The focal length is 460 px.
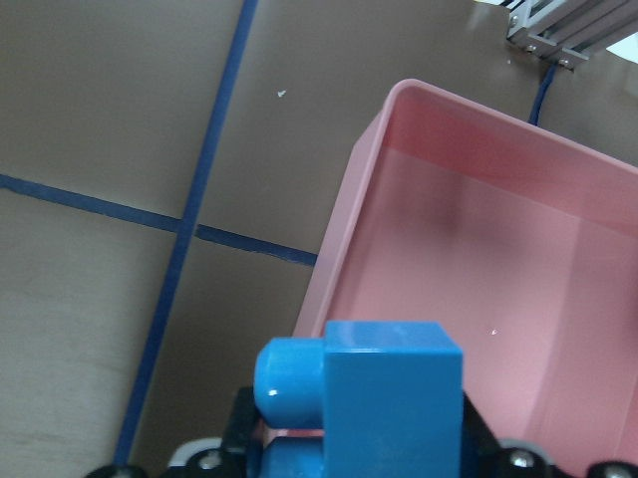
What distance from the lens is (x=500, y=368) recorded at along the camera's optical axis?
1.239ft

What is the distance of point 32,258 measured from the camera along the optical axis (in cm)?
31.6

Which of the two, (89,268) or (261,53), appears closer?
(89,268)

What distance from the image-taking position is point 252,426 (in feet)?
0.420

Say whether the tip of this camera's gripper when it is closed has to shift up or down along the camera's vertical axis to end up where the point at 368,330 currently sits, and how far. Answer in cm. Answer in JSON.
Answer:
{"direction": "up", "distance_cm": 3.1}

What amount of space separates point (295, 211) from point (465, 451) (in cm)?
24.5

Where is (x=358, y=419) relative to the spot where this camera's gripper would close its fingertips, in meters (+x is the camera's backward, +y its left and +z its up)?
(0.040, 0.003, 0.011)

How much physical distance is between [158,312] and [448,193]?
239 millimetres

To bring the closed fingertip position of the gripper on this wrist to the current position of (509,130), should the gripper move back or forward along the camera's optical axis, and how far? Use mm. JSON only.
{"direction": "forward", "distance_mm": 121}

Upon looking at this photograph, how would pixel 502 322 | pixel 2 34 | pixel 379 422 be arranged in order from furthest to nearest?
1. pixel 502 322
2. pixel 2 34
3. pixel 379 422

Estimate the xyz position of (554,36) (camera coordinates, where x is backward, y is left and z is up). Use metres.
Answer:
(-0.355, -0.180, 0.158)

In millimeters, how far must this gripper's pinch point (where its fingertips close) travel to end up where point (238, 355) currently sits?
197

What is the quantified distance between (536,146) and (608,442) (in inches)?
11.04

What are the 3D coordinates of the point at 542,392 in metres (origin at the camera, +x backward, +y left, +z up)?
(-0.385, -0.184, -0.127)

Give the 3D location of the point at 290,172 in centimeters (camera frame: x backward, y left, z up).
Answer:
(-34.9, 2.3, 5.2)

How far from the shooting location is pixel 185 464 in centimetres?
10.8

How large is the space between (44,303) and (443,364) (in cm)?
29.8

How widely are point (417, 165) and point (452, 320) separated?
0.414 feet

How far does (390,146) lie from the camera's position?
0.360 meters

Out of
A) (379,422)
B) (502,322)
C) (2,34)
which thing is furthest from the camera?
(502,322)

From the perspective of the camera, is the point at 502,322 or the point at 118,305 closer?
the point at 118,305

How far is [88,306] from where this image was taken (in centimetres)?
32.3

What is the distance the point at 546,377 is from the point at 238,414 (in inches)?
13.20

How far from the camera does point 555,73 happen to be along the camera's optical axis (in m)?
0.390

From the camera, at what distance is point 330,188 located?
1.164 ft

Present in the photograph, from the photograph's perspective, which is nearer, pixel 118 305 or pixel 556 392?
pixel 118 305

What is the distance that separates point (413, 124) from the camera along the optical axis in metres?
0.310
